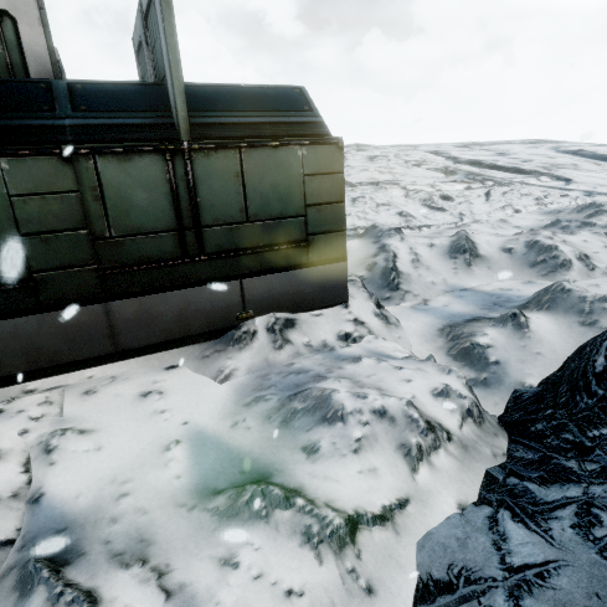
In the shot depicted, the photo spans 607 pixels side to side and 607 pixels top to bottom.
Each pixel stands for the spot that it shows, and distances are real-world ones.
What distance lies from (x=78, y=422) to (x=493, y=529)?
4.27m

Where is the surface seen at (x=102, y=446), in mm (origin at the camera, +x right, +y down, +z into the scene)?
(-2098, 1489, 4115)

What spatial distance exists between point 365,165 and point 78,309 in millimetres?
22966

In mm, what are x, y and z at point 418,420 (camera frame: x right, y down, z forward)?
(1051, 1062, 3624)

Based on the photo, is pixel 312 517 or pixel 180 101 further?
pixel 180 101

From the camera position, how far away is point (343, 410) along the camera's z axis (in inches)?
146

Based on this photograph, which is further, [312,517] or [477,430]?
[477,430]

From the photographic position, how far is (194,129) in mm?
5405

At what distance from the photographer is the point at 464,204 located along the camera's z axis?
15281 mm

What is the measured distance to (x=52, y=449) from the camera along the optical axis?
400 cm

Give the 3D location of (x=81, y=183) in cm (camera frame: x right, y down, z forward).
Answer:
(-259, -140, 461)

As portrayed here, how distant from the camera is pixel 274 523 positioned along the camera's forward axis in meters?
2.82

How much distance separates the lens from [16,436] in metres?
4.25

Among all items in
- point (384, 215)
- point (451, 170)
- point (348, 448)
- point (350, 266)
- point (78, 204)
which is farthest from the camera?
point (451, 170)

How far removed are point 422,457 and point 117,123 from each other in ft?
17.3

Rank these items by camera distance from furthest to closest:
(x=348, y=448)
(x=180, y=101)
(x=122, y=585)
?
(x=180, y=101)
(x=348, y=448)
(x=122, y=585)

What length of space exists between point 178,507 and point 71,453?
4.89 ft

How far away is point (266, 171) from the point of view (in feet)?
18.1

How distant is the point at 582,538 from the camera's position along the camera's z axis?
2.74 meters

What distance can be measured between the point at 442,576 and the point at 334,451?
1.17 m

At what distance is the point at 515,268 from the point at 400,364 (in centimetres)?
554

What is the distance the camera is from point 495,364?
5.28 metres
